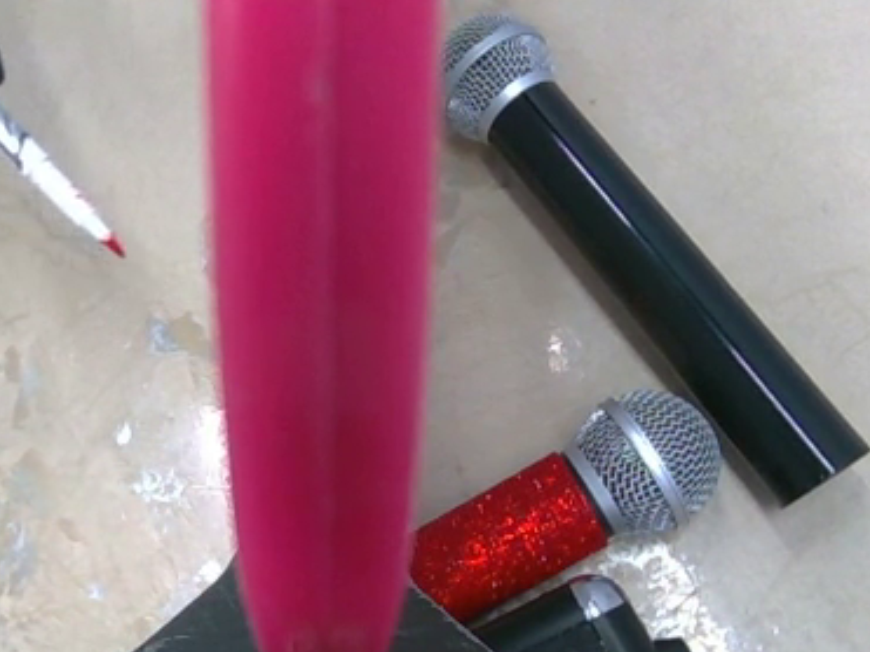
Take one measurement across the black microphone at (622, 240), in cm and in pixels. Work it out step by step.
Real size ≈ 22.4 cm
Opposite edges: (455, 30), (818, 485)
Size in the image = √((818 - 455)² + (485 - 30)²) = 582 px
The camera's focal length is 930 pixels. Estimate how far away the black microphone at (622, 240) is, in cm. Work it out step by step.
Depth = focal length × real size / size in the image = 930 × 22.4 / 582 = 35.8 cm
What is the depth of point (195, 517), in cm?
39.7
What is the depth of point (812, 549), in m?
0.330
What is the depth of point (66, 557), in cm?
40.9
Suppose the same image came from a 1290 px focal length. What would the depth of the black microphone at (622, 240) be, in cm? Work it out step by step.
Depth = focal length × real size / size in the image = 1290 × 22.4 / 582 = 49.6 cm
